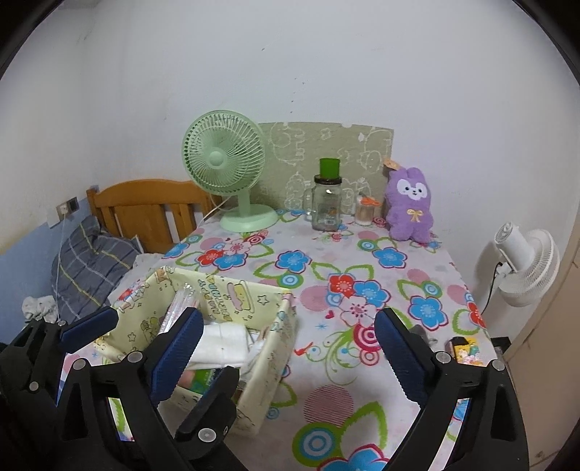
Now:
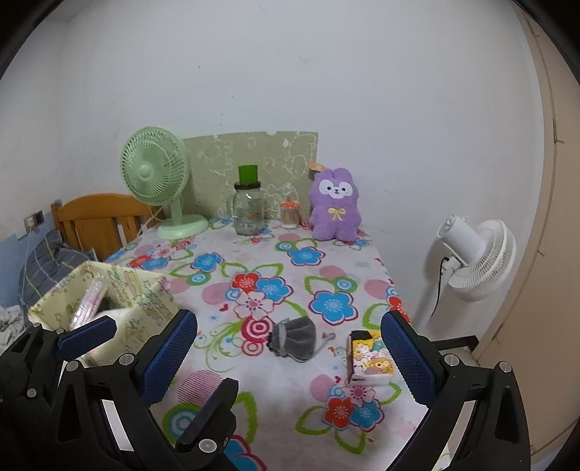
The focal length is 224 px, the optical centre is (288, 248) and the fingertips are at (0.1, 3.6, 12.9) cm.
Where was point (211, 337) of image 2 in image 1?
[325, 349]
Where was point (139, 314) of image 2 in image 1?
[277, 342]
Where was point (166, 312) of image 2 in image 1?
[290, 329]
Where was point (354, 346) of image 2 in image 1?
[456, 351]
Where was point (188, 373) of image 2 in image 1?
[310, 390]
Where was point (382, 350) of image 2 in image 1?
[477, 354]
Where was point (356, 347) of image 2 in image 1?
[458, 352]
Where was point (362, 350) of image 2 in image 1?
[462, 354]
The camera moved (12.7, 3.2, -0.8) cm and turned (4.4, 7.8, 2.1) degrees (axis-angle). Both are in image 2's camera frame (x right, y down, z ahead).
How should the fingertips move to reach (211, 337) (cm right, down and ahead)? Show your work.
Match in image 1: (325, 349)
Lens distortion: too large to triangulate
Estimated depth ≈ 28.4 cm
Right of the camera ≈ -10.8 cm
Down from the camera ≈ 12.6 cm
From the fingertips = (right, down, depth) - fingertips = (-10.8, 12.6, 28.4) - (0.1, 3.6, 12.9) = (-10.9, 9.0, 15.5) cm
Between the fingers? no
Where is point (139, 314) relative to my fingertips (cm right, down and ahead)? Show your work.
Match in image 1: (277, 342)
Lens distortion: too large to triangulate
Estimated depth ≈ 19.5 cm
Right of the camera ≈ -16.0 cm
Down from the camera ≈ 7.2 cm
From the fingertips = (right, down, depth) - fingertips = (-16.0, 7.2, 19.5) - (0.1, 3.6, 12.9) = (-16.1, 3.6, 6.6) cm
Between the fingers? no
